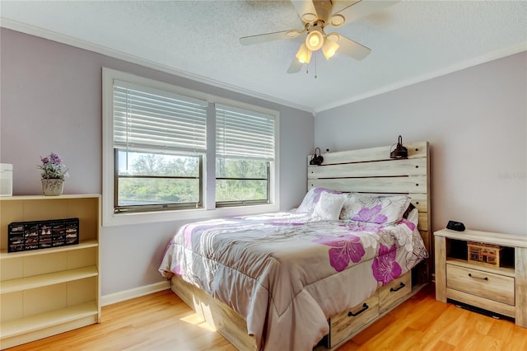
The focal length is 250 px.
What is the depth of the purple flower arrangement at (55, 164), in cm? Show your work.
Endpoints: (38, 168), (67, 168)
Actual size: about 22.3 cm
Size in the image = 67 - 38 = 29 px
Distance from the camera = focal length * actual size / size in the image = 250 * 22.3 / 29 = 192.2 cm
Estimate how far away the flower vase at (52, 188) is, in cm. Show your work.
Endpoints: (42, 187), (63, 187)
Actual size: about 16.1 cm
Size in the image = 63 - 42 = 21 px
Distance from the camera = focal length * actual size / size in the image = 250 * 16.1 / 21 = 191.7 cm
